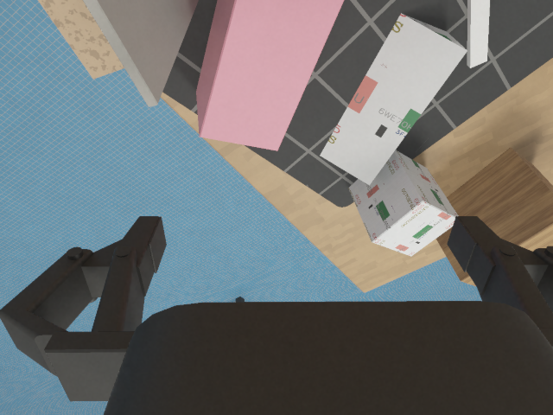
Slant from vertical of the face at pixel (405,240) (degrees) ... 90 deg
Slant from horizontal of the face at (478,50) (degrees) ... 0 deg
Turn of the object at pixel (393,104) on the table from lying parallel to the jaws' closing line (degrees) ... 69 deg
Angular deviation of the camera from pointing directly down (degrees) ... 48 deg
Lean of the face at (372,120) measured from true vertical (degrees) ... 55 deg
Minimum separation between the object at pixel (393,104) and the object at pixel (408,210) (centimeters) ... 1.4cm
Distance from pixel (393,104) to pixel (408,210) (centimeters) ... 9.3cm
